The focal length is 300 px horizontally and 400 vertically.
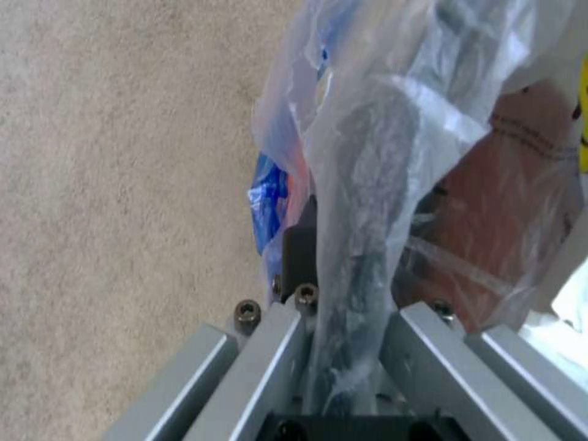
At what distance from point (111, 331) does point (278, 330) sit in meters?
0.404

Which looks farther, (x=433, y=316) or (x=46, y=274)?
(x=46, y=274)

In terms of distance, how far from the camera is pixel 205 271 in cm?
41.6

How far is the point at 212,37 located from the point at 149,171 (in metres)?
0.167

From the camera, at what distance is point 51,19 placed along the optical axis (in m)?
0.396

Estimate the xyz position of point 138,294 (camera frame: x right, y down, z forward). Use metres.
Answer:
(-0.209, 0.075, 0.404)

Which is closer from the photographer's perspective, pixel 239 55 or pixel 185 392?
pixel 185 392

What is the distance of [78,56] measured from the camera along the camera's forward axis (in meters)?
0.400

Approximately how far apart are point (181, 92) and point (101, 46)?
0.114 meters

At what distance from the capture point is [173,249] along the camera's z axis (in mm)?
411

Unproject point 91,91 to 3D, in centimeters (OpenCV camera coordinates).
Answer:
(-27.1, -13.0, 40.1)

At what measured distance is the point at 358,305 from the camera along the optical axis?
8.5 centimetres

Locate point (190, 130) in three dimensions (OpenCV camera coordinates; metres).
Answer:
(-0.142, -0.094, 0.416)

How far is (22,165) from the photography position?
389 mm

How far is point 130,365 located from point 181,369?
399 mm

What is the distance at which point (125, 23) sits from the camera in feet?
1.335

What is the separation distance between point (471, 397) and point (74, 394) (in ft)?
1.595

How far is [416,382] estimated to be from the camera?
0.270 feet

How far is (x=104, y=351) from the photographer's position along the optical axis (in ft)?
1.304

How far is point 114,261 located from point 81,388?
132 millimetres

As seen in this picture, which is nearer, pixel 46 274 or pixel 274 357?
pixel 274 357
